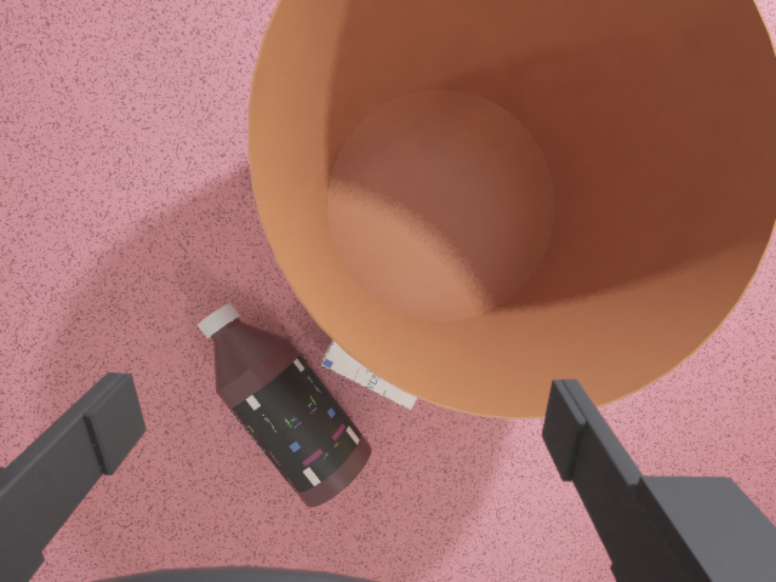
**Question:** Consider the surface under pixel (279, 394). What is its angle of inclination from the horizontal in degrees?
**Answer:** 20

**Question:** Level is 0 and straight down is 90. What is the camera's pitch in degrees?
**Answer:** 84

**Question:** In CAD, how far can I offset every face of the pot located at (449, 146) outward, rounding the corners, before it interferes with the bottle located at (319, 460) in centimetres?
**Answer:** 6.4

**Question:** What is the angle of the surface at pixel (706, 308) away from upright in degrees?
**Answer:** 2

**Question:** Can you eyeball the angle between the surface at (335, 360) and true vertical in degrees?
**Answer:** 90

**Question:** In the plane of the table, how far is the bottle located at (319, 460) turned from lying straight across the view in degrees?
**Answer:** 54

